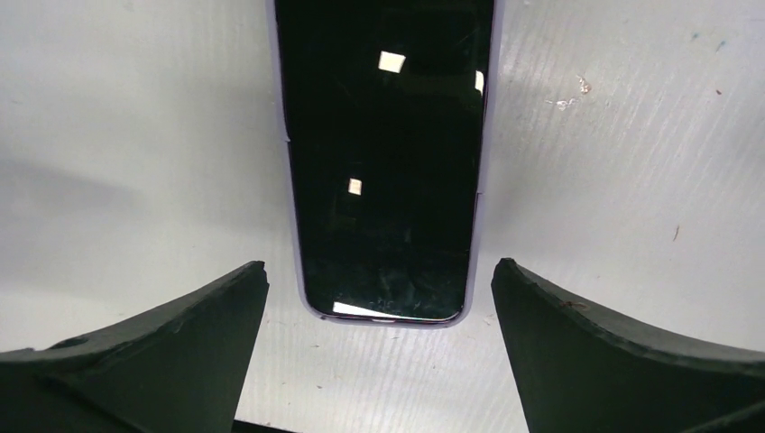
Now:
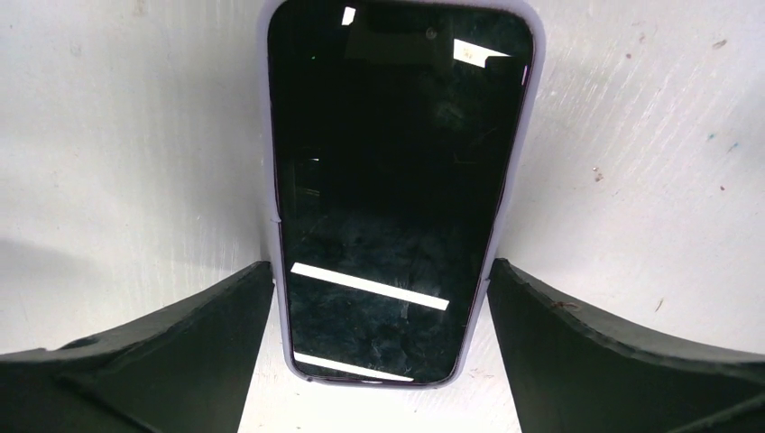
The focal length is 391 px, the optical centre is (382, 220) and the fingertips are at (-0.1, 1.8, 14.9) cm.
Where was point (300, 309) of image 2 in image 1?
[313, 237]
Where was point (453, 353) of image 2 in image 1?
[460, 283]
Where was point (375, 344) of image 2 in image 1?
[383, 274]
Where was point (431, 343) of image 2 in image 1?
[436, 271]
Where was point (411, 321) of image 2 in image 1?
[415, 245]
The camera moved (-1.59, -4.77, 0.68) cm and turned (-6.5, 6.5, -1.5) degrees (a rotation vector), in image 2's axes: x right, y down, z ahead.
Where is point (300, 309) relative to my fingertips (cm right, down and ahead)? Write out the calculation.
In image 1: (313, 237)
Lens distortion: small
With the camera's turn undone = (313, 237) rotated by (6.5, -6.5, 1.5) degrees = (266, 190)
Shift in y = 190 - 309 = -119 px
Pixels from centre = 190 - 220 = -30 px
Depth = (focal length · move down - pixels from centre · move ahead) / shift = (391 · (-4.77) - (-30) · 0.68) / (-119) = (-1865.07 - (-20.4)) / (-119) = -1844.67 / (-119) = 15.5 cm
Right of the camera = (x - centre x) · depth / focal length = (300 - 382) · 15.5 / 391 = -3.3 cm
Down from the camera = (y - centre y) · depth / focal length = (309 - 220) · 15.5 / 391 = 3.5 cm
Offset = (right, down, depth) - fingertips = (-3.3, 3.5, 15.5) - (-0.1, 1.8, 14.9) = (-3.2, 1.7, 0.6) cm
Would closing now pinch that exact spot? maybe
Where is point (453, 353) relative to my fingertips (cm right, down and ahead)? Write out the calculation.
In image 1: (460, 283)
Lens distortion: small
With the camera's turn undone = (460, 283) rotated by (6.5, -6.5, 1.5) degrees = (413, 239)
Shift in y = 239 - 353 = -114 px
Pixels from centre = 239 - 220 = 19 px
Depth = (focal length · move down - pixels from centre · move ahead) / shift = (391 · (-4.77) - 19 · 0.68) / (-114) = (-1865.07 - 12.92) / (-114) = -1877.99 / (-114) = 16.5 cm
Right of the camera = (x - centre x) · depth / focal length = (453 - 382) · 16.5 / 391 = 3.0 cm
Down from the camera = (y - centre y) · depth / focal length = (353 - 220) · 16.5 / 391 = 5.6 cm
Offset = (right, down, depth) - fingertips = (3.0, 5.6, 16.5) - (-0.1, 1.8, 14.9) = (3.1, 3.8, 1.6) cm
Would closing now pinch that exact spot? no
